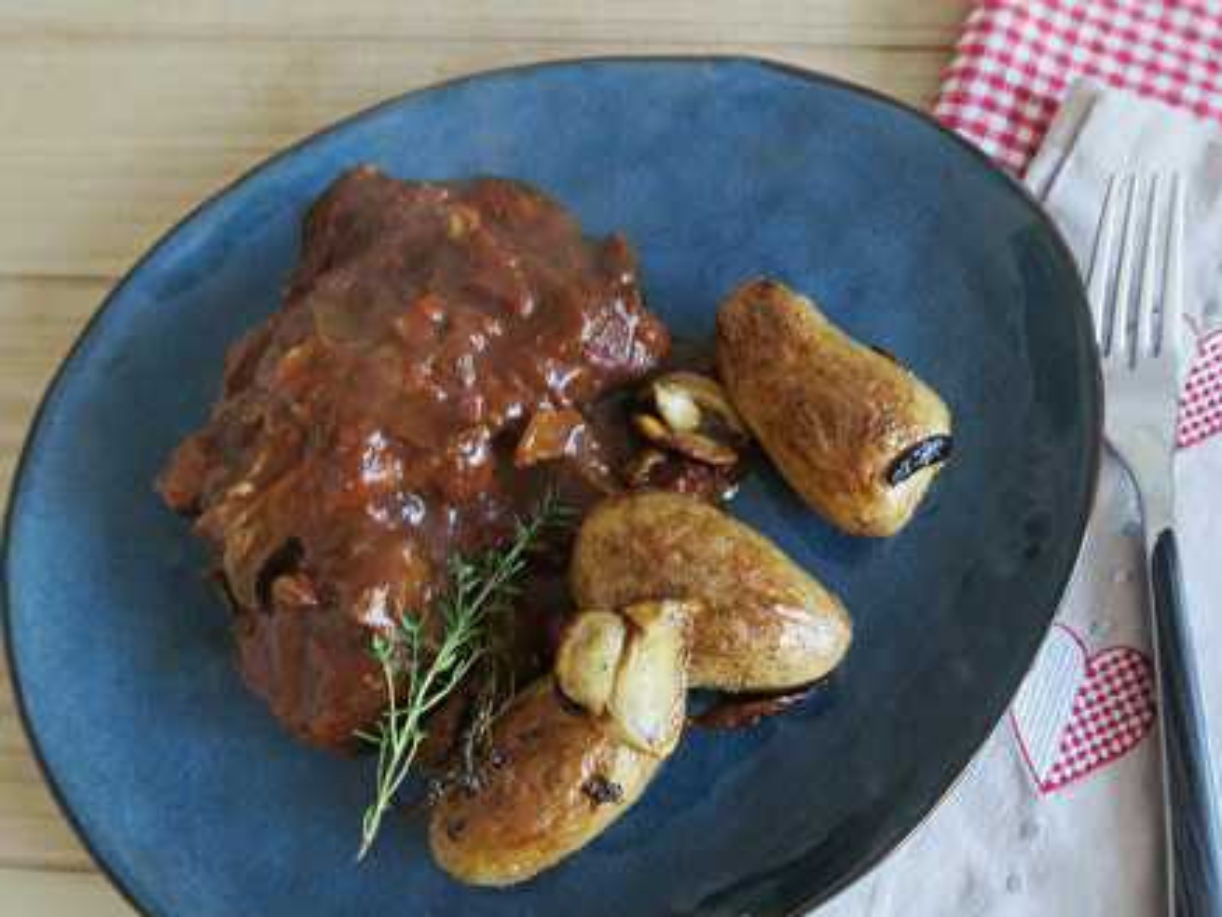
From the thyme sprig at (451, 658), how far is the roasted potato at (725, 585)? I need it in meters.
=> 0.064
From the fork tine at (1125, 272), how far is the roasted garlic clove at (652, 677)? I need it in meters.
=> 0.171
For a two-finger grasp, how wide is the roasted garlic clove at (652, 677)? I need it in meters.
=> 0.016
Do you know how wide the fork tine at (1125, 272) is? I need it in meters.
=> 0.004
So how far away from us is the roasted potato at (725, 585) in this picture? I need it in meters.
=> 0.508
